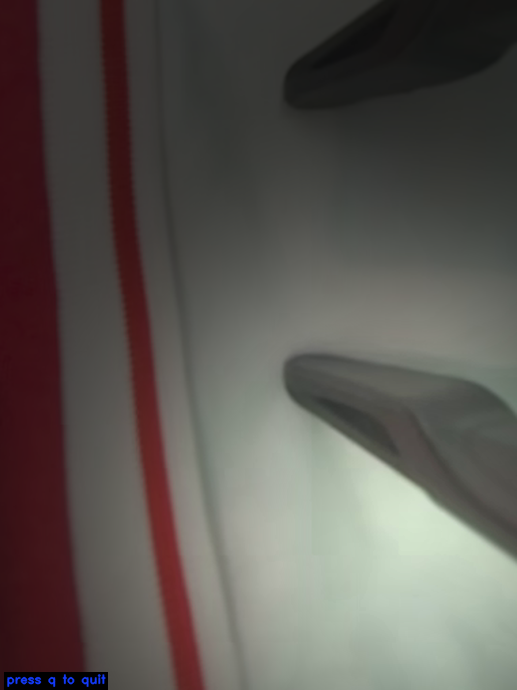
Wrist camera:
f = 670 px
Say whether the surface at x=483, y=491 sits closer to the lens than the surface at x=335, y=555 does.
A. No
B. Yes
B
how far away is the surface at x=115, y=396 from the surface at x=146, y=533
19 mm
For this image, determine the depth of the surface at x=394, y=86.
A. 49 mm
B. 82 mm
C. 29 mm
B
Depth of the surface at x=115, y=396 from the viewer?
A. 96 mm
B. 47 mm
A
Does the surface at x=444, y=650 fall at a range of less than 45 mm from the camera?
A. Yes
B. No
B
